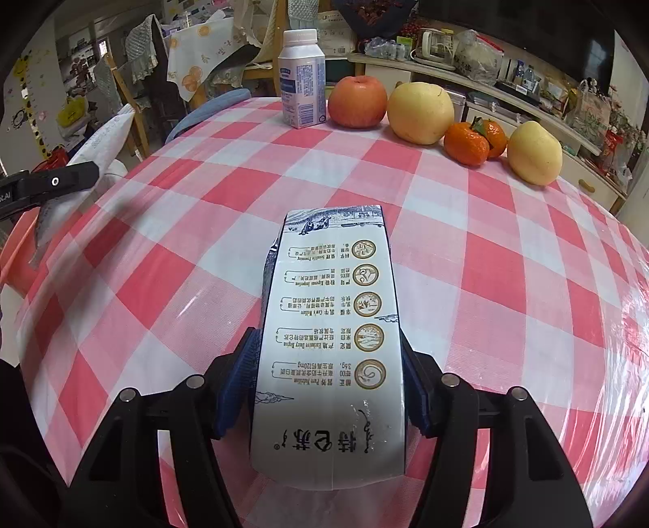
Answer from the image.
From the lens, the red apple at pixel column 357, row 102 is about 24.3 centimeters away.
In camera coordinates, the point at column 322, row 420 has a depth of 7.4 centimeters.
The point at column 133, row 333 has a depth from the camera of 12.5 centimeters.
